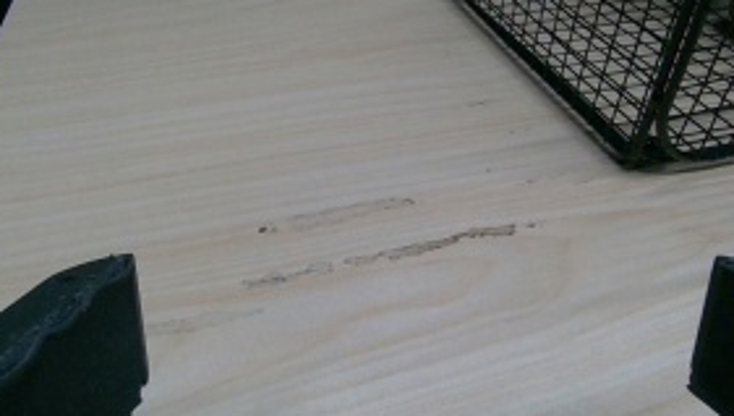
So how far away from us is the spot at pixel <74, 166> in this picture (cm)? Roughly 23.6 centimeters.
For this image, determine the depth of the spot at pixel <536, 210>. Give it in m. 0.209 meters, roughly.
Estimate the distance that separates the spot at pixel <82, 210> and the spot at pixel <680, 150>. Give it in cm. Straight line: 23.3 centimeters.
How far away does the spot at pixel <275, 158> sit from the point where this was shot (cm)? Somewhere near 23.7 centimeters.
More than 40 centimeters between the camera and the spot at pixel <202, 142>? No.
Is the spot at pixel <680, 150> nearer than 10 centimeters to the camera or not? No.
